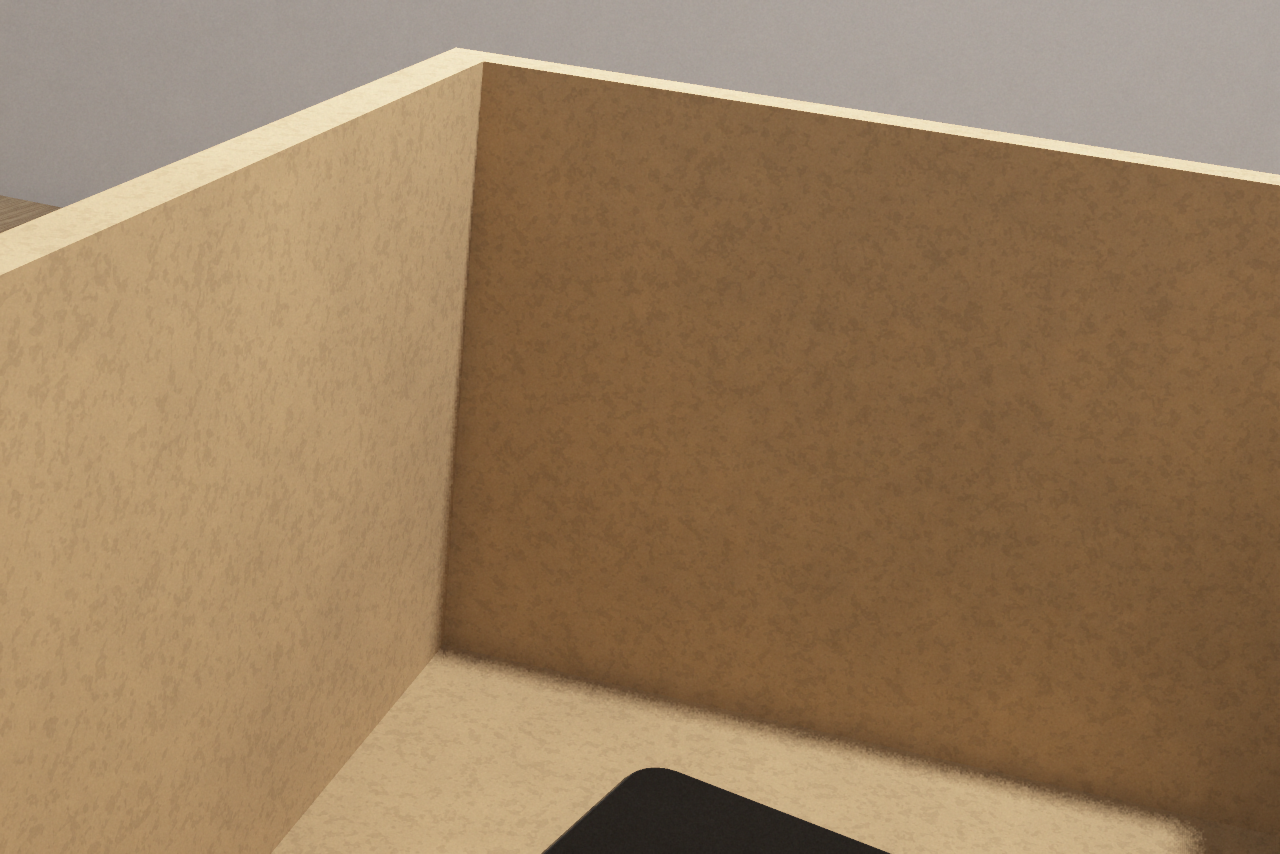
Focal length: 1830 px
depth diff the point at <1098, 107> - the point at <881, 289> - 109.3 inches.
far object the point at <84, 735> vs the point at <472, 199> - The point at <472, 199>.
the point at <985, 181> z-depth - 17.2 inches.
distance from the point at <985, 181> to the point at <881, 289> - 1.5 inches.
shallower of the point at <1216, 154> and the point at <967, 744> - The point at <967, 744>.
